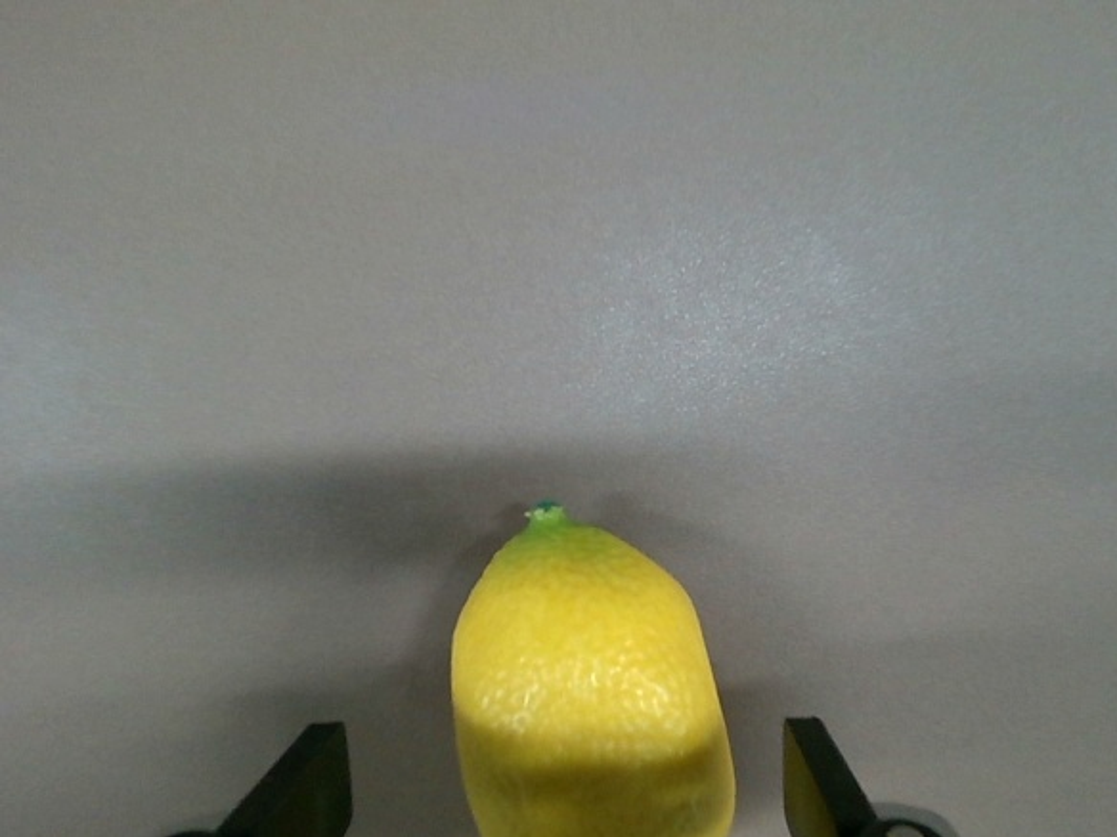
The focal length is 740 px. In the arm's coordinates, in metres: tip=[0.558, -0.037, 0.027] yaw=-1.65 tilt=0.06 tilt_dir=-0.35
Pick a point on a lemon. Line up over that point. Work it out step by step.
Lemon: pixel (590, 717)
Where the gripper would land: (567, 730)
Gap right in the image ≈ 0.006 m
Gap up in the image ≈ 0.015 m
Image right, in the arm's axes = (cos(yaw), sin(yaw)) = (cos(-1.65), sin(-1.65)) = (-0.079, -0.997)
Image up, in the arm's axes = (-sin(yaw), cos(yaw)) = (0.997, -0.079)
Move = gap right × image right + gap up × image up = 0.006 × (-0.079, -0.997) + 0.015 × (0.997, -0.079) = (0.014, -0.007) m
New position = tip + move = (0.558, -0.037) + (0.014, -0.007) = (0.572, -0.044) m
Distance to move = √(0.014² + (-0.007)²) = 0.016 m
Lined up before moving (within 0.02 m)? 0.016 < 0.02, so yes
